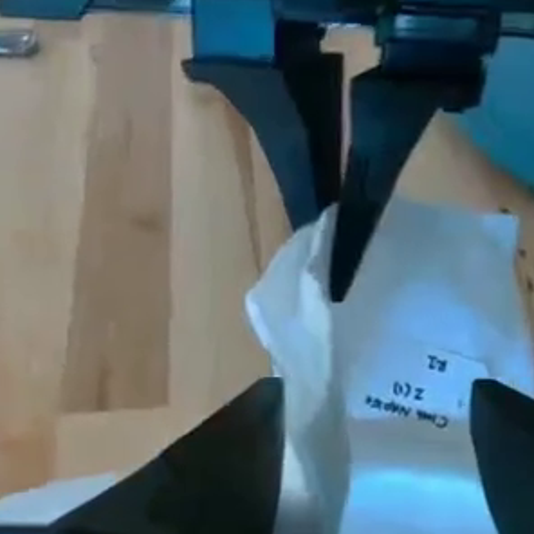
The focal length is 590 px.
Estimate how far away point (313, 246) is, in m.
0.166
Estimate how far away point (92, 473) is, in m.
0.227
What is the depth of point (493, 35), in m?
0.139
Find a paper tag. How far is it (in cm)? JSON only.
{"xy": [412, 385], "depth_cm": 23.5}
